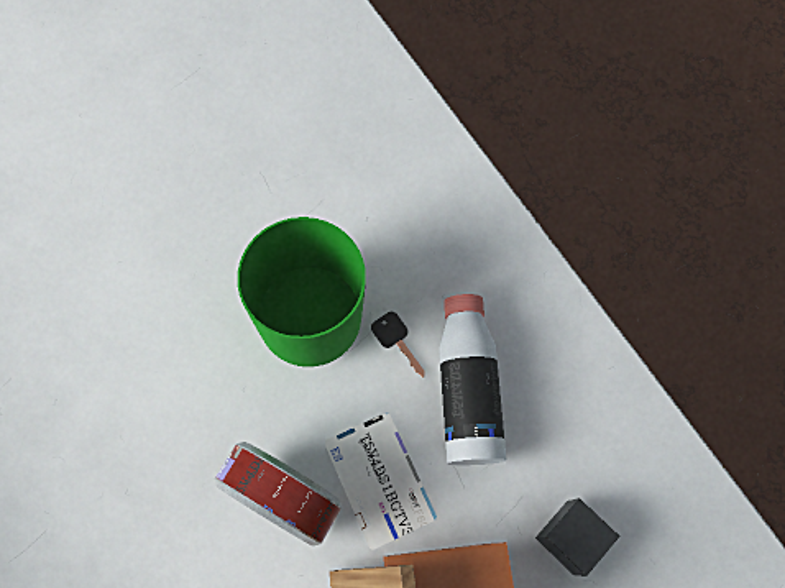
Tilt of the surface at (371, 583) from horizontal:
69°
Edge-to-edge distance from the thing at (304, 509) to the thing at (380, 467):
1.8 cm
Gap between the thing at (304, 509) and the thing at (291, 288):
6.9 cm
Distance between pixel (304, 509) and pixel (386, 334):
16.4 cm
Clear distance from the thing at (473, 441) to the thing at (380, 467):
2.6 cm
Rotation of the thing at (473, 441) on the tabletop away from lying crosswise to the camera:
87°
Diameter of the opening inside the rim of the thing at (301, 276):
8.4 cm
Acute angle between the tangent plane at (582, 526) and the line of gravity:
90°
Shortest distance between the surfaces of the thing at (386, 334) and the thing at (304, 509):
11.4 cm
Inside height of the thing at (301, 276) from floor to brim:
9.4 cm
